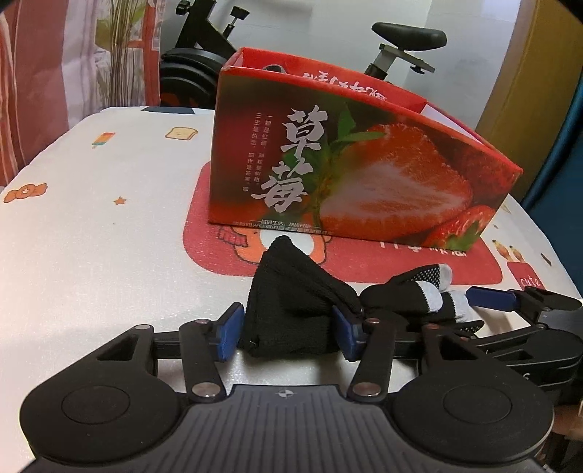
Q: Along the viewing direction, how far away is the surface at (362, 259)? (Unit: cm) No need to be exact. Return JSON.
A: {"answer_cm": 24}
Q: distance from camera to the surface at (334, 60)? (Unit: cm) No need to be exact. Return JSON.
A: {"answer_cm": 91}
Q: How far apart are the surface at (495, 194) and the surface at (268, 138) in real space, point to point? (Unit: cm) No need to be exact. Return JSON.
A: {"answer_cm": 24}
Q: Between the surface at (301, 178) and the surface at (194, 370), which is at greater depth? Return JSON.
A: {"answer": "surface at (301, 178)"}
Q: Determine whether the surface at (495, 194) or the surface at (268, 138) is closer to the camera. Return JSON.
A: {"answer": "surface at (268, 138)"}
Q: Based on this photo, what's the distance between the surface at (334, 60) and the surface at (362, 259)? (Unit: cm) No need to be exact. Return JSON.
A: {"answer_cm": 103}
